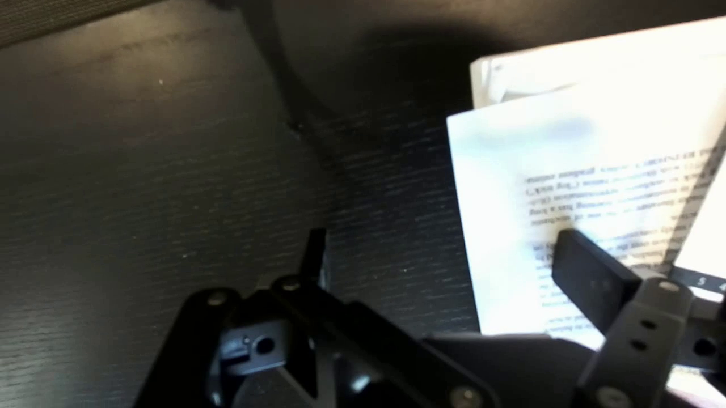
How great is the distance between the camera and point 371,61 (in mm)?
147

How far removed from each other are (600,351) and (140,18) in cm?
17.6

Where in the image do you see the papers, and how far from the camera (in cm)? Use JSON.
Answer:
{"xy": [498, 169], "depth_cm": 15.3}

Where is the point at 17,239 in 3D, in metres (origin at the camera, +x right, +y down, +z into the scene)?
(-0.162, 0.016, 0.193)

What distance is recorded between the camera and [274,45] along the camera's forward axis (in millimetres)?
149

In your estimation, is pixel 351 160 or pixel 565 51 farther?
pixel 351 160

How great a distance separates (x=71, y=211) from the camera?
184 mm

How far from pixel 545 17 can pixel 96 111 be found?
0.560 ft

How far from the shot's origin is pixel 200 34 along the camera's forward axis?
0.151m

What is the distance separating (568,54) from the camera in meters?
0.138

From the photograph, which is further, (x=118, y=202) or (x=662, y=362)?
(x=118, y=202)

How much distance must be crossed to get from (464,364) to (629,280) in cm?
6.8

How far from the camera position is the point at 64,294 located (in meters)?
0.201

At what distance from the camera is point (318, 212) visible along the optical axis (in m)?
0.169

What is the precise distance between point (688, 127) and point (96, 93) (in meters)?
0.216

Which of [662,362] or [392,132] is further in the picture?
[392,132]

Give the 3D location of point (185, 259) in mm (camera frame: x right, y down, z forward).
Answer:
(-80, 24, 185)

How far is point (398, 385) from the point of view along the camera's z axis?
0.074 meters
